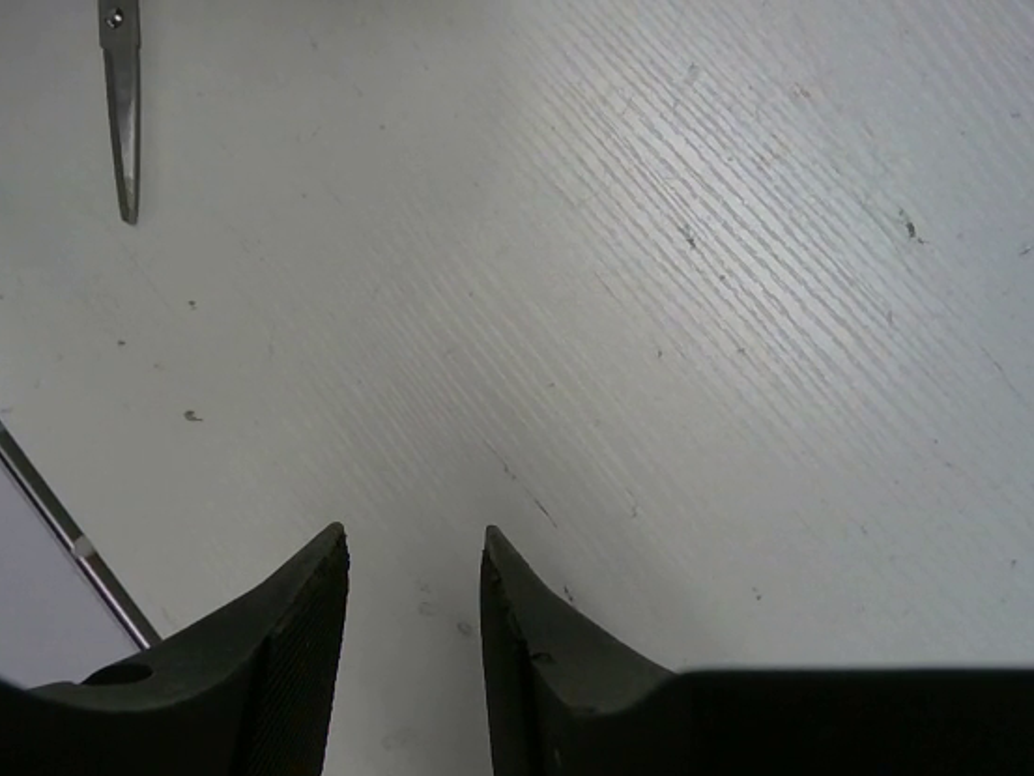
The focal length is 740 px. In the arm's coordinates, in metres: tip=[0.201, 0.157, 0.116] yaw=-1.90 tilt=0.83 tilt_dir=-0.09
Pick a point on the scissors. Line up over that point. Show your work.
Scissors: pixel (126, 28)
Going straight down, the gripper lands at: (503, 483)
Offset right in the picture ≈ -0.139 m
Offset up in the picture ≈ 0.163 m
Picture right, in the arm's axes = (cos(yaw), sin(yaw)) = (cos(-1.90), sin(-1.90)) = (-0.323, -0.946)
Picture up, in the arm's axes = (-sin(yaw), cos(yaw)) = (0.946, -0.323)
Move = offset right · picture right + offset up · picture up = -0.139 · (-0.323, -0.946) + 0.163 · (0.946, -0.323) = (0.199, 0.079) m
New position = tip + move = (0.201, 0.157) + (0.199, 0.079) = (0.400, 0.236) m
Length of the move = √(0.199² + 0.079²) = 0.214 m
Already lined up (within 0.02 m)? 0.214 ≥ 0.02, so no
